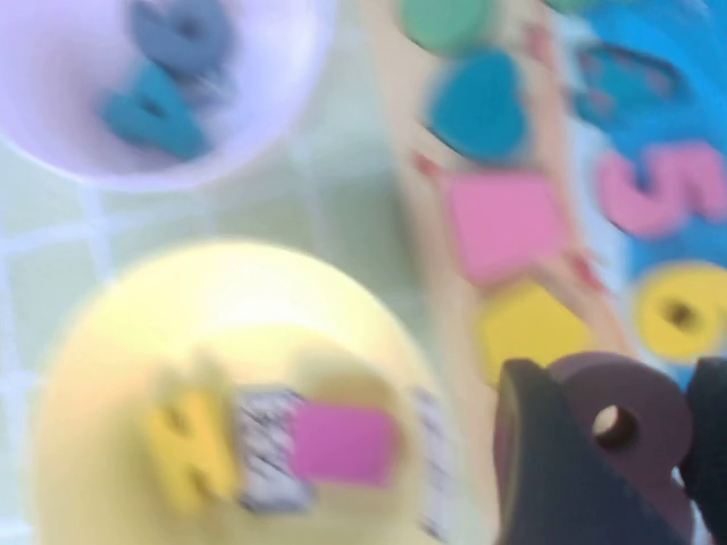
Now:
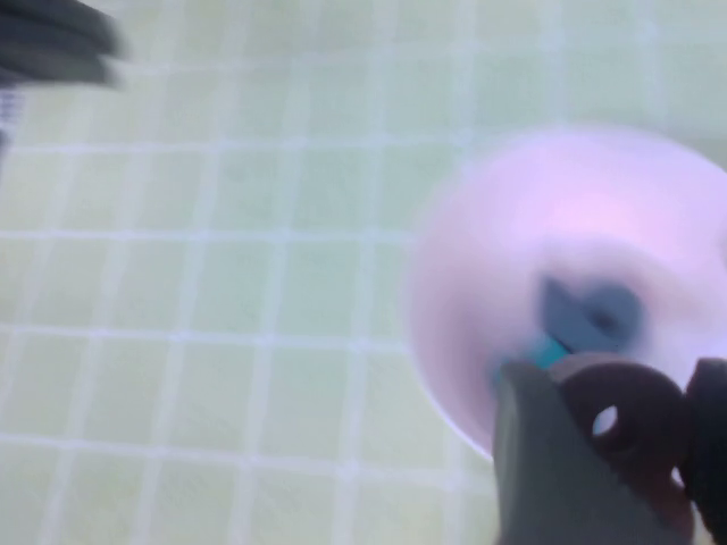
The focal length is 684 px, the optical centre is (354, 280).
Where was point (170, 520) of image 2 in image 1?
out of view
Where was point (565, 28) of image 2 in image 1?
out of view
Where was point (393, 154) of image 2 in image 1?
out of view
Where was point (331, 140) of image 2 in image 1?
out of view
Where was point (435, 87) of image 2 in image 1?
out of view
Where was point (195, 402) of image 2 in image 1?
out of view
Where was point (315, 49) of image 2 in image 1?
out of view
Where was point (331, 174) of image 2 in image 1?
out of view
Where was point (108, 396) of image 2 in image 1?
out of view
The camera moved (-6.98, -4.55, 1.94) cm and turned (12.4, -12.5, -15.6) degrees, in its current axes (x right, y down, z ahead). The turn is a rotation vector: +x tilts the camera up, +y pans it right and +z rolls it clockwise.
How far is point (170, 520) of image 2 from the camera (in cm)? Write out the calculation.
Same point in image 1: out of view, so can't triangulate
Depth ≈ 27.0 cm
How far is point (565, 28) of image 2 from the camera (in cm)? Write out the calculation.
Same point in image 1: out of view, so can't triangulate
Depth ≈ 32.7 cm
